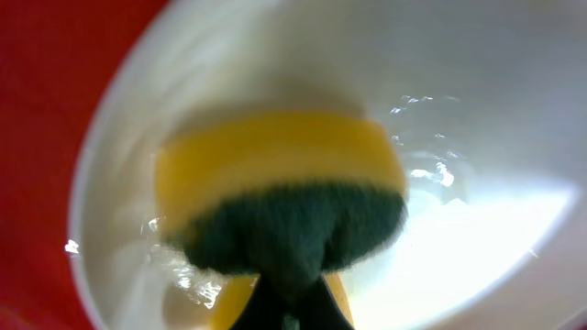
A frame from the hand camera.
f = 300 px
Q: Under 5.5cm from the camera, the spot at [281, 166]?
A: No
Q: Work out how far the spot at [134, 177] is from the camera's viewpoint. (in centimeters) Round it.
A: Roughly 9cm
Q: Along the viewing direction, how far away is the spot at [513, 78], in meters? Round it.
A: Roughly 0.09m
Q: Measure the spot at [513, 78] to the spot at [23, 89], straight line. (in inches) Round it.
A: Roughly 5in
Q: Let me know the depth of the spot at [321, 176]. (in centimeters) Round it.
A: Roughly 8cm
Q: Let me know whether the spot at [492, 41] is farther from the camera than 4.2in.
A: No
